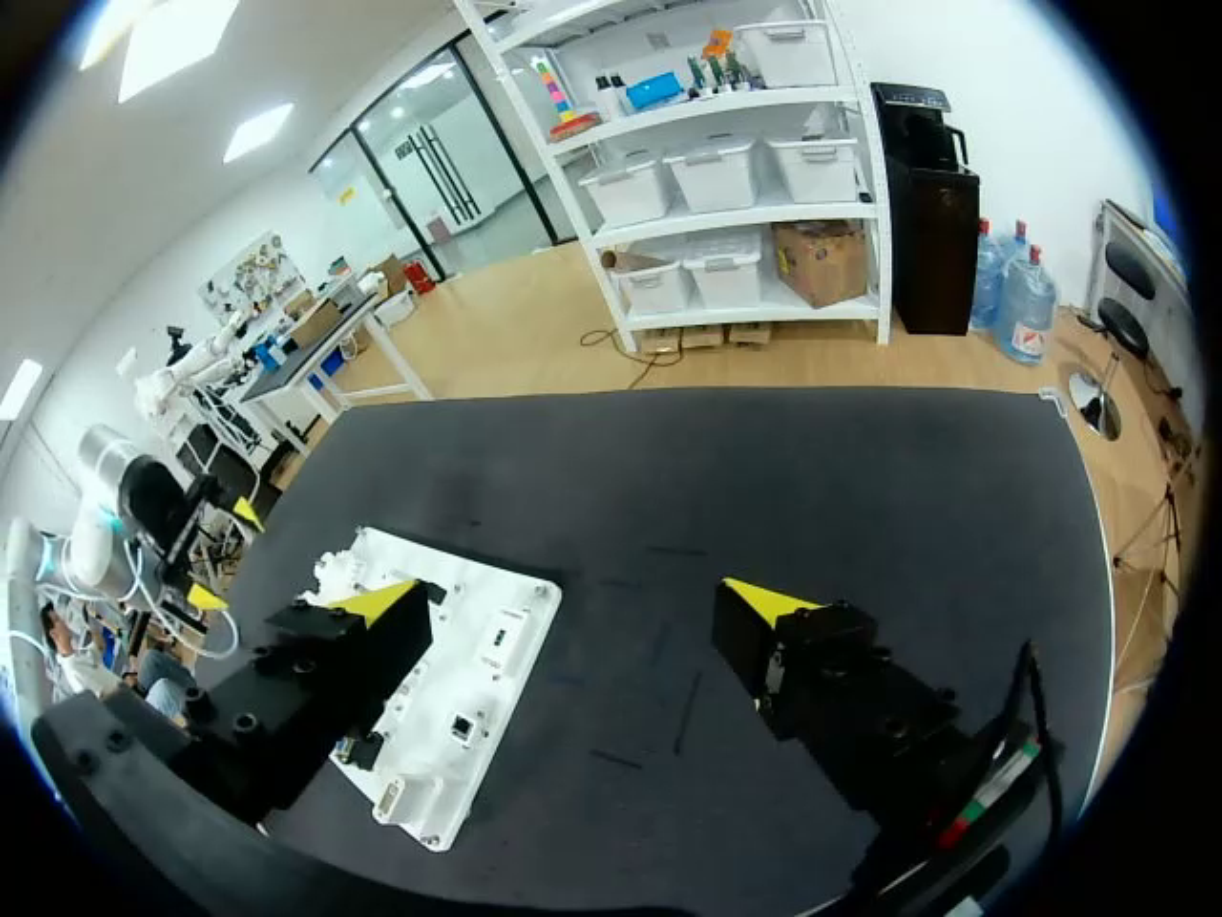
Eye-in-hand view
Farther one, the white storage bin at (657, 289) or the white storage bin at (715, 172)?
the white storage bin at (657, 289)
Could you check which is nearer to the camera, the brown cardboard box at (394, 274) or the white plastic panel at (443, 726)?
the white plastic panel
